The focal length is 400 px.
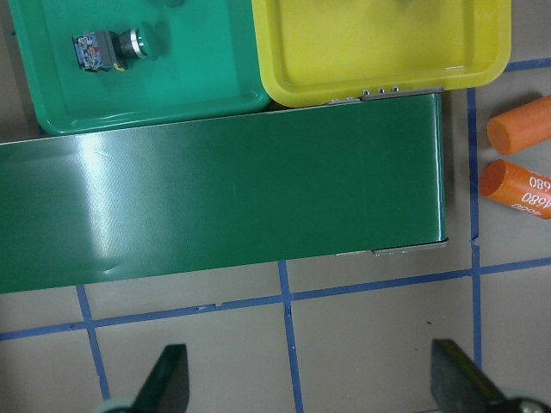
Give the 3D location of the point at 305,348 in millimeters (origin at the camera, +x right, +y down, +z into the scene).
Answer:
(36, 182, 513)

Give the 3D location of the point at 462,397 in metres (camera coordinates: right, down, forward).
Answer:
(0.056, 0.058, 0.120)

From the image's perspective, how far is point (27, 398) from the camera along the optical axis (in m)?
0.52

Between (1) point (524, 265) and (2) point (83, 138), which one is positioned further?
(1) point (524, 265)

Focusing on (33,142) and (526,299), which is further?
(526,299)

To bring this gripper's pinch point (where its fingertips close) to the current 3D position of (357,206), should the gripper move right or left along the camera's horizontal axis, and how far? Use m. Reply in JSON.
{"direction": "right", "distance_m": 0.069}

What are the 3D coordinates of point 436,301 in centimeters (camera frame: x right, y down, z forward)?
(20.0, 12.0, 50.6)

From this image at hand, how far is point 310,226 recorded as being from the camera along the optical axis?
1.322 ft

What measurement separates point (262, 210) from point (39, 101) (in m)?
0.26

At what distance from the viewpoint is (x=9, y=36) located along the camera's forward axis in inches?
16.80

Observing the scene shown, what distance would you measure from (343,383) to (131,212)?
34.8 centimetres

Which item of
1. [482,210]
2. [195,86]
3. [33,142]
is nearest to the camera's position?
[33,142]

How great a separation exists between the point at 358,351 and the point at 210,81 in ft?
1.24

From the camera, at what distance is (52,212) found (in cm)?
39.3

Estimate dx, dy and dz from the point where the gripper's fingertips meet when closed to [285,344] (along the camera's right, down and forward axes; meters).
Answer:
(-0.001, 0.118, 0.350)

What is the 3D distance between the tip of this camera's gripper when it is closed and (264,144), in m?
0.26

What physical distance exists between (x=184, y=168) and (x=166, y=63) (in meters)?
0.13

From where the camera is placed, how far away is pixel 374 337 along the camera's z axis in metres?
0.51

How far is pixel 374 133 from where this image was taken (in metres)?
0.39

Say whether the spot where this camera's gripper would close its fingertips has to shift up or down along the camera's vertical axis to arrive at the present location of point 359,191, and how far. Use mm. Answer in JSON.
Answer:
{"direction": "up", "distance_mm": 73}

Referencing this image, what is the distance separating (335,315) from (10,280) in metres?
0.36

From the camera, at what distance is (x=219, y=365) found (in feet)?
1.69

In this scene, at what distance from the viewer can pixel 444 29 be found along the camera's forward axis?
438 mm

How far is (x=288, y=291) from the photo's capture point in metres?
0.49

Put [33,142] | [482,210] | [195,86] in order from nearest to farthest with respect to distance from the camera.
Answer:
[33,142]
[195,86]
[482,210]

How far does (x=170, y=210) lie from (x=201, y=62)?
16.7cm
